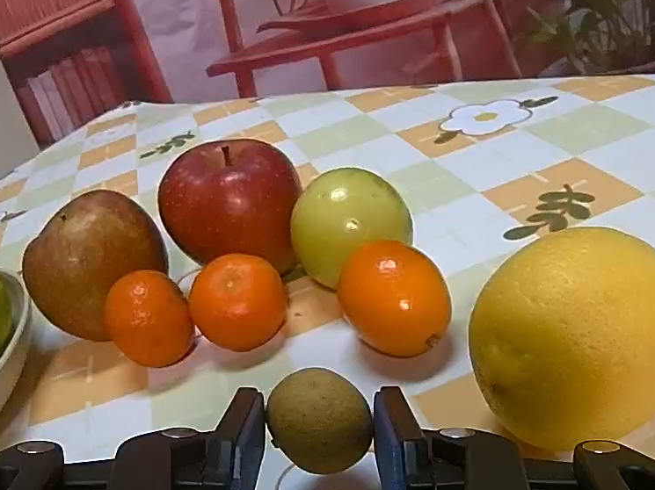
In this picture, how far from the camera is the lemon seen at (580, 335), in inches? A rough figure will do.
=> 6
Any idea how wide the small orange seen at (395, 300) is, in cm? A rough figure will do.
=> 3
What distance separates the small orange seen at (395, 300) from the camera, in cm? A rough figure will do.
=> 22
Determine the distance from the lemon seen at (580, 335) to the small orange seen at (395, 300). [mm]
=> 81
